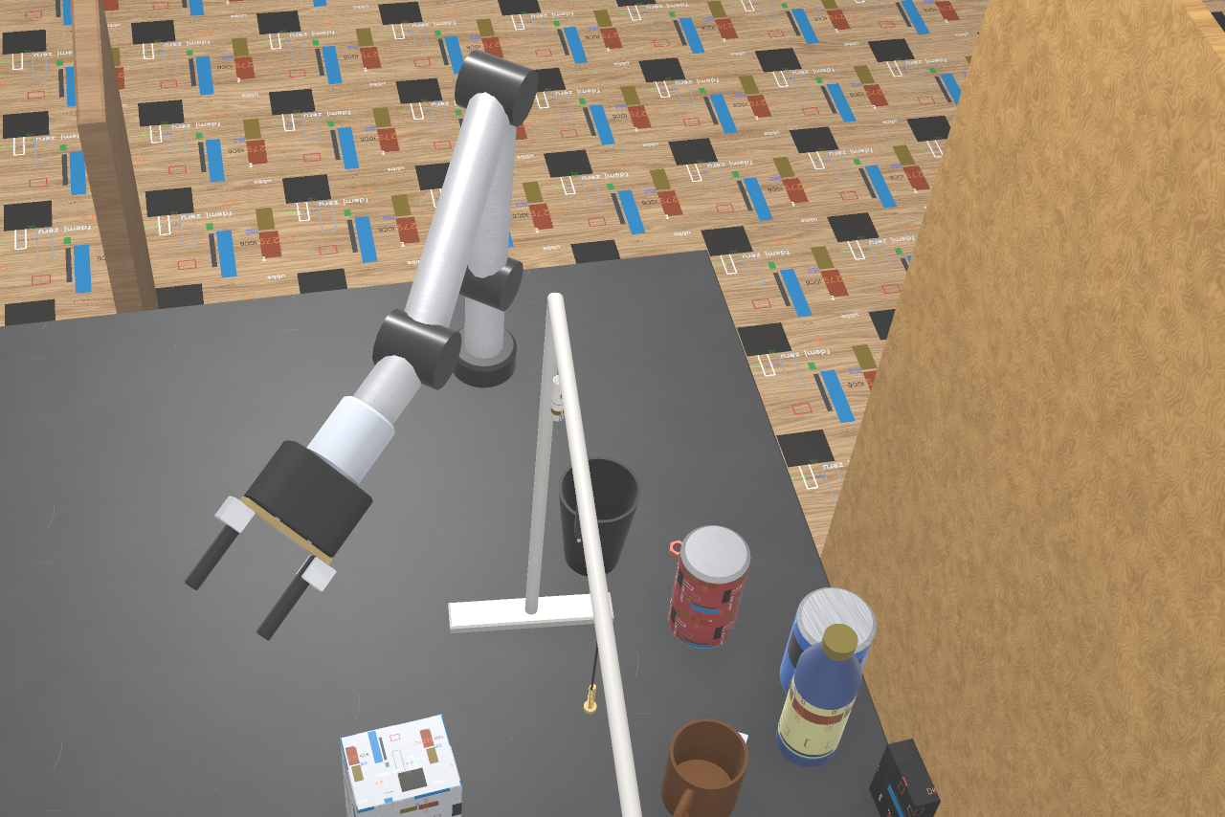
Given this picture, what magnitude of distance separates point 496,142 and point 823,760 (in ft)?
2.122

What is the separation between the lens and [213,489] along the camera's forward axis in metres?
1.738

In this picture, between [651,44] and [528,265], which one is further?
[651,44]

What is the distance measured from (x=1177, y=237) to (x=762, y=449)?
501mm

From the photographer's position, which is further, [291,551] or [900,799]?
[291,551]

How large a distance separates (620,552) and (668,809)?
271mm

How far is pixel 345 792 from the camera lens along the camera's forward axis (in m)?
1.442

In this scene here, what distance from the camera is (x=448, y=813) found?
54.92 inches

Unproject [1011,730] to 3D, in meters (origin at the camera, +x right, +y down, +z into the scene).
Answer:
(0.472, 0.381, 2.014)

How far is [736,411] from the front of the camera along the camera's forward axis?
1860 millimetres

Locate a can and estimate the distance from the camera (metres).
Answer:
[708,585], 1.575 metres

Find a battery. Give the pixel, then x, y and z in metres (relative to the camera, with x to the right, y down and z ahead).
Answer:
(556, 401), at (-0.043, -0.005, 1.298)

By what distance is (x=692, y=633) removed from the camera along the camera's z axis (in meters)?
1.641

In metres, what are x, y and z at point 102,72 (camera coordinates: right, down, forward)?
(-0.681, -0.450, 2.275)

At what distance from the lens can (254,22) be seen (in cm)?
370.9

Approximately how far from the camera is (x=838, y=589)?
1.586 m

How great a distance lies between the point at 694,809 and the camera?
151.5cm

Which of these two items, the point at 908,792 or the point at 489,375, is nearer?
the point at 908,792

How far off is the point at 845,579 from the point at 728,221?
1.099 meters
